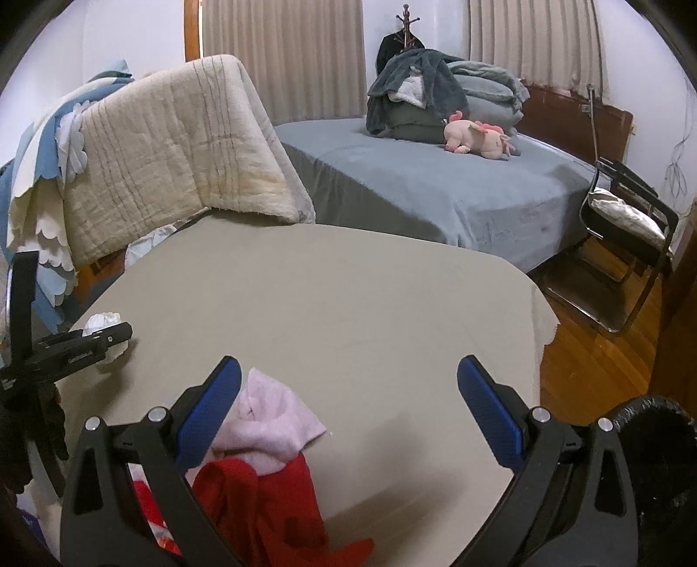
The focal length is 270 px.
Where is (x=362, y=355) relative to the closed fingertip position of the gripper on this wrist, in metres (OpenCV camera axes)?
(0.009, 0.022, 0.092)

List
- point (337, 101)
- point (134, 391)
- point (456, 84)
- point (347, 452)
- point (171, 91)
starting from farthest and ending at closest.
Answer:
point (337, 101) → point (456, 84) → point (171, 91) → point (134, 391) → point (347, 452)

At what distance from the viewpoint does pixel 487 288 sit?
0.269 m

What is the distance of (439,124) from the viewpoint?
1.030 m

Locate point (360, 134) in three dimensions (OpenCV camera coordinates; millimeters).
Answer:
(53, -774, 1216)

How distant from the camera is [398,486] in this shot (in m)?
0.138

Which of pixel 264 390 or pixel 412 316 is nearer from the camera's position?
pixel 264 390

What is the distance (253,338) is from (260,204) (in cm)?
22.0

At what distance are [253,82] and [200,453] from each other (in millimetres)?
2467

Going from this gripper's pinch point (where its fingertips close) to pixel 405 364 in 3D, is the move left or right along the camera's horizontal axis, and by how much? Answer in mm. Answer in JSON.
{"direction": "right", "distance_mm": 45}

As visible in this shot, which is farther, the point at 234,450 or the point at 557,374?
the point at 557,374

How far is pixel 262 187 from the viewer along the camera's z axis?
361 mm

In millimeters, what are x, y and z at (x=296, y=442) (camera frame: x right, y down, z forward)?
(-28, 82, 121)

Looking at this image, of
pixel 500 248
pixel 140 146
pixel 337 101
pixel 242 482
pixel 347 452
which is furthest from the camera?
pixel 337 101

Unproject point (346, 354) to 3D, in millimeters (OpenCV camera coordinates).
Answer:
(-3, 58, 222)

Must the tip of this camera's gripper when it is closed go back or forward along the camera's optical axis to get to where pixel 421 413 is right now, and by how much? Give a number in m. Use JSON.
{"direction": "forward", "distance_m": 0.049}

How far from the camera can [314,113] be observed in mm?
2066

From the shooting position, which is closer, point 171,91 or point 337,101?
point 171,91

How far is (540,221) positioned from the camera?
2.407 ft

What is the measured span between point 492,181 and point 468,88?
0.723m

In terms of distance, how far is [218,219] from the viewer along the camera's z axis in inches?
16.75

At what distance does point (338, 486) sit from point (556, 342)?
1.013m

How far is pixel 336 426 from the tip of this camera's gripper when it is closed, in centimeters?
8.0

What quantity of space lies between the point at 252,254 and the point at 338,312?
6.30 inches

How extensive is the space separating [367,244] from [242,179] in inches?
8.36

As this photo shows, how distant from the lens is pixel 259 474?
121 mm

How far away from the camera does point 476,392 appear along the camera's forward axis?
89mm
